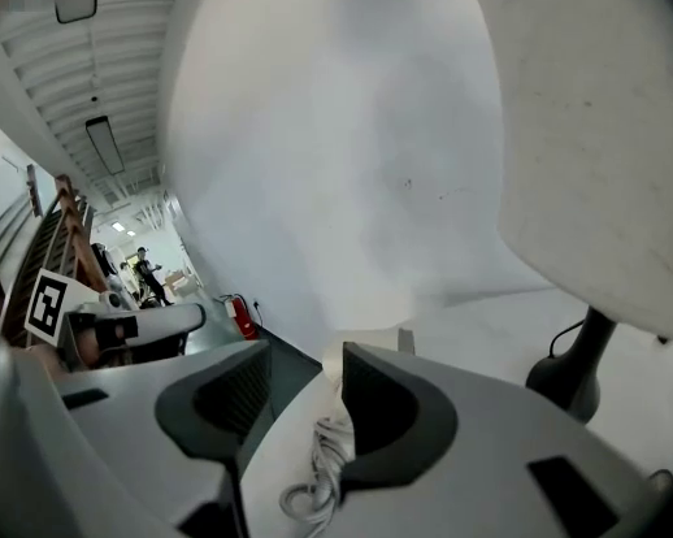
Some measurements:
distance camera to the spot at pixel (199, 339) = 2.131 meters
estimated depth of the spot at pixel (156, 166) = 2.205 meters
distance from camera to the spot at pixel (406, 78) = 0.251 meters
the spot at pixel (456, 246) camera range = 0.369 meters
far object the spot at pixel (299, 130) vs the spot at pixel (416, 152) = the spot at pixel (299, 130)
